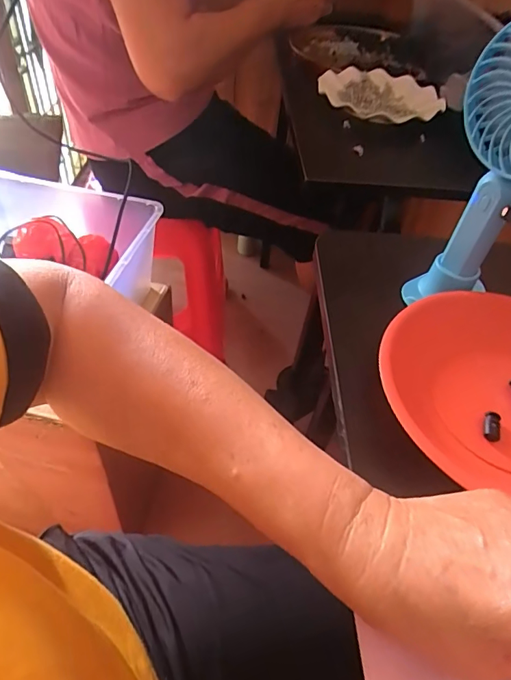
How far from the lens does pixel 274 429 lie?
0.245 metres

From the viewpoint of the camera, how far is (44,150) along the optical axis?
42.29 inches

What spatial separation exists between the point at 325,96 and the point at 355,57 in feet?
0.925

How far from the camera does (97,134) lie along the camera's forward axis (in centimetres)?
77.5

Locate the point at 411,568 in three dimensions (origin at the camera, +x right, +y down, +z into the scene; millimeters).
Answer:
(68, 100, 202)

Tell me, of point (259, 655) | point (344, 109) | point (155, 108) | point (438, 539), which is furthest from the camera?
point (155, 108)

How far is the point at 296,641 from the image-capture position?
342 mm

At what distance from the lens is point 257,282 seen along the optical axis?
162.3 centimetres

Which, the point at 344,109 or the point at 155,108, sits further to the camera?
the point at 155,108

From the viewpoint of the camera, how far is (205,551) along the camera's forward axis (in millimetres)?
409

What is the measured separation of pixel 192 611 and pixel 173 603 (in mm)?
16

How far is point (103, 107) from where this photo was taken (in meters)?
0.746

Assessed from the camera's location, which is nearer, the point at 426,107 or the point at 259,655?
the point at 259,655

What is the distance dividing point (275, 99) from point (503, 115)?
115.2cm

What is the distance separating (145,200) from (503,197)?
504 millimetres

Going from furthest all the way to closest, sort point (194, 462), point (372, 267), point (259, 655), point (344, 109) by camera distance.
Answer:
1. point (344, 109)
2. point (372, 267)
3. point (259, 655)
4. point (194, 462)

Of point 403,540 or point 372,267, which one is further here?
point 372,267

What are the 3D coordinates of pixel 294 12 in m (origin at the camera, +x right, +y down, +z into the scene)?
(0.062, -0.513, 0.722)

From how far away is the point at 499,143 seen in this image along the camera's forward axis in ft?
1.082

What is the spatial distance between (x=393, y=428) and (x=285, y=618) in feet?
0.555

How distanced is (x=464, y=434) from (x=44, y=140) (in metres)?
1.091

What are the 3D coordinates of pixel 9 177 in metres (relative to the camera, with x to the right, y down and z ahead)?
(-0.382, -0.253, 0.718)

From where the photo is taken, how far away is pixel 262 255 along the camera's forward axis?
1.545 metres
